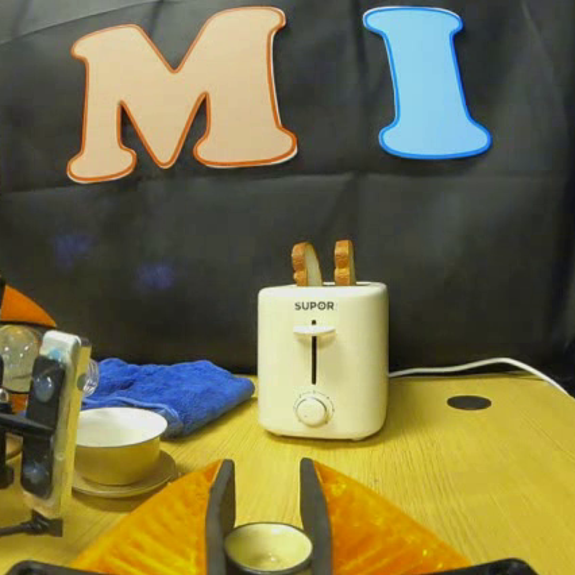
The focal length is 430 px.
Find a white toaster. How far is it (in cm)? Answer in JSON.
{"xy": [321, 319], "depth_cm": 39.6}
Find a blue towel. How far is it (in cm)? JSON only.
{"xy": [184, 390], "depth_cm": 46.2}
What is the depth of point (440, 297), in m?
0.595
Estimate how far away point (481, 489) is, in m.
0.274
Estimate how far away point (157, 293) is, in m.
0.687
